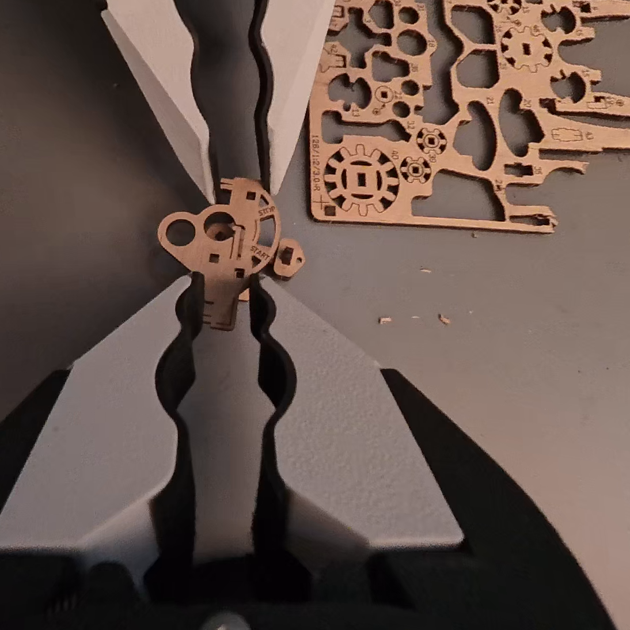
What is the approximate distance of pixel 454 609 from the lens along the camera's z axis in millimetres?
60

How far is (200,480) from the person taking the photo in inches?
6.09

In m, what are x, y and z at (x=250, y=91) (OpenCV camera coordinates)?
(-0.030, -0.092, 0.190)

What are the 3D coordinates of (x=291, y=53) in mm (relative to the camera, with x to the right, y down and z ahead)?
(-10, -77, 140)

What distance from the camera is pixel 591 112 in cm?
22.5

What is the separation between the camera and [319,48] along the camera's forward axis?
0.475 feet

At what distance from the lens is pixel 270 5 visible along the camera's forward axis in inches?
5.24

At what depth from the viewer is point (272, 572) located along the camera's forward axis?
0.487 ft

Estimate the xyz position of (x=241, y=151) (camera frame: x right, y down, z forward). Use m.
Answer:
(-0.032, -0.065, 0.184)

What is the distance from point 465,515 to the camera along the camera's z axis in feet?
0.236

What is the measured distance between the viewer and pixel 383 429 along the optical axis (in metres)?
0.085

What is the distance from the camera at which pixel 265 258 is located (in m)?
0.158
